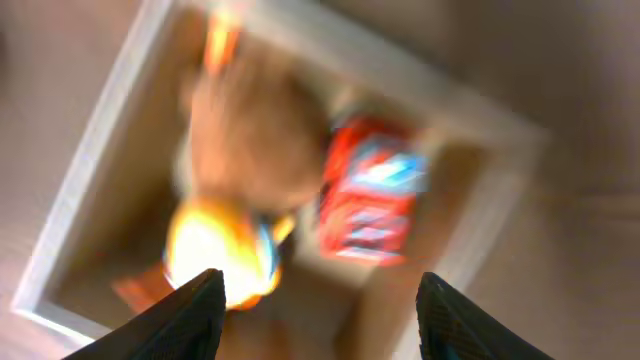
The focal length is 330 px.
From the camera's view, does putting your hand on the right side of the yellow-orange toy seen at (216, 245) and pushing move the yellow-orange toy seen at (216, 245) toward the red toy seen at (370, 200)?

No

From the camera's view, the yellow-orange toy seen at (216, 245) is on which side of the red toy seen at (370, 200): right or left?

Left

